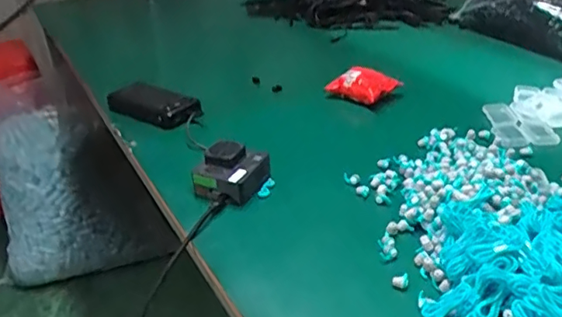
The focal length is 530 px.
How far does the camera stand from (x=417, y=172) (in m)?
0.67

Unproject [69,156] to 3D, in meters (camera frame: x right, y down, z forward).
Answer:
(-0.584, -0.005, 1.477)

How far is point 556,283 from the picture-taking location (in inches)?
16.92

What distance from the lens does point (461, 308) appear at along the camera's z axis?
449 mm

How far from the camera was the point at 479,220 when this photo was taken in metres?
0.50

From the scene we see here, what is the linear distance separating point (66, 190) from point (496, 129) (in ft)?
3.69

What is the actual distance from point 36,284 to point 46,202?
33.4cm

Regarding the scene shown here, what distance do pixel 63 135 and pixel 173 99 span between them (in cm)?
61.1

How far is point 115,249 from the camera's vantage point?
5.100 ft

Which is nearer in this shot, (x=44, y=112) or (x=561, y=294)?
(x=561, y=294)

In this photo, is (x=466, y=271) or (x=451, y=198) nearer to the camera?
(x=466, y=271)

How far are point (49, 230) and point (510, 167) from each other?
1275 mm

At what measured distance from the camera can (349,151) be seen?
3.135 feet

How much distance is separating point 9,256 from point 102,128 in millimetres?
607

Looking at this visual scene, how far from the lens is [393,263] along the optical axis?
1.752 ft

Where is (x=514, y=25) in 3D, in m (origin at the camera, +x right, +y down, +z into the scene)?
(0.473, -0.270, 1.084)

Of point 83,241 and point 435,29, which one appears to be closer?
point 435,29

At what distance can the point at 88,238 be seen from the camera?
153.5 cm

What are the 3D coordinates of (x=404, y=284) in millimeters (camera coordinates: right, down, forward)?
(116, 119, 503)

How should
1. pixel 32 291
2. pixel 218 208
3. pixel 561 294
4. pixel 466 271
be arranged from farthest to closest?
1. pixel 32 291
2. pixel 218 208
3. pixel 466 271
4. pixel 561 294

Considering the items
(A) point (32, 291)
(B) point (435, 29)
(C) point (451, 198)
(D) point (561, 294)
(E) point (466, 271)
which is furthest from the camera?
(A) point (32, 291)

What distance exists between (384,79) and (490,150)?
0.24m

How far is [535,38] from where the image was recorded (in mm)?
1038
